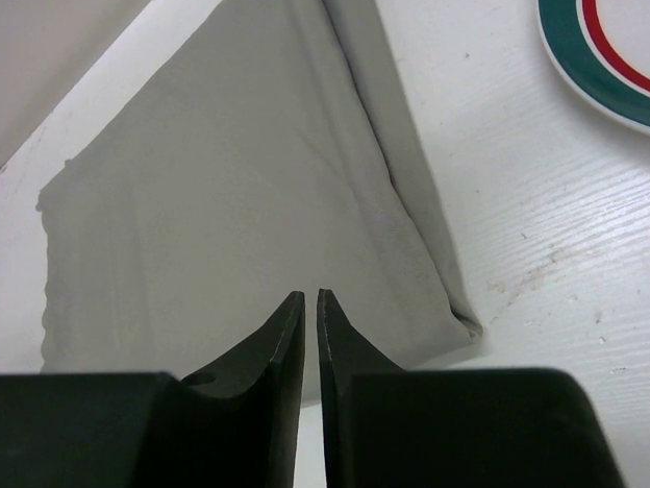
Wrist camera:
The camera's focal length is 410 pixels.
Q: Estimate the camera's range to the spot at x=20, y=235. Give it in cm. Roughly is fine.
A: Looks like 62 centimetres.
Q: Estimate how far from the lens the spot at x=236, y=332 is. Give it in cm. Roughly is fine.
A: The camera is 32 centimetres from the spot at x=236, y=332.
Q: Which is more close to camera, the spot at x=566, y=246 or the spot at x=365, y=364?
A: The spot at x=365, y=364 is nearer.
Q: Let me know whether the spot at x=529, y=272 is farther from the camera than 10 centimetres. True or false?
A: true
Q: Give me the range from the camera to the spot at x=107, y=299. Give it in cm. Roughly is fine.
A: The spot at x=107, y=299 sits about 43 centimetres away.
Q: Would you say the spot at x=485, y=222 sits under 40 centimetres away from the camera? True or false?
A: true
